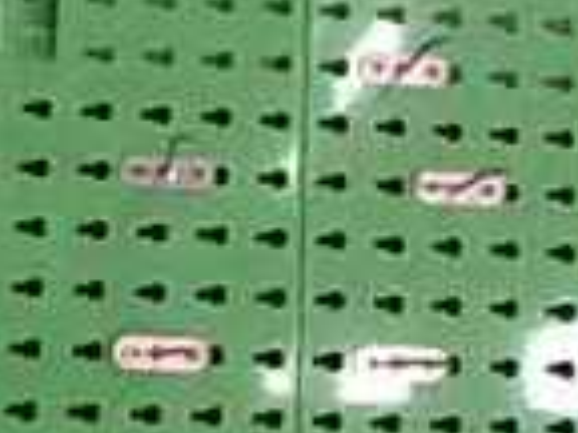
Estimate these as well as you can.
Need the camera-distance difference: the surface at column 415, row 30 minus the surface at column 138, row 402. Roughly 12.4 cm.
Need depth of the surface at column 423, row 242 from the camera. Maybe 84.2 cm.
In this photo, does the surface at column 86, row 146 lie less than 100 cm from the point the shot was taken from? Yes
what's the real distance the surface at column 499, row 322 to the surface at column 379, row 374 Somewhere around 12.5 cm.
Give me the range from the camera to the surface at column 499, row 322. Maybe 84.5 cm.
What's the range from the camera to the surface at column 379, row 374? Close to 81.0 cm.
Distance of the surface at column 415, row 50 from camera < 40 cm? No
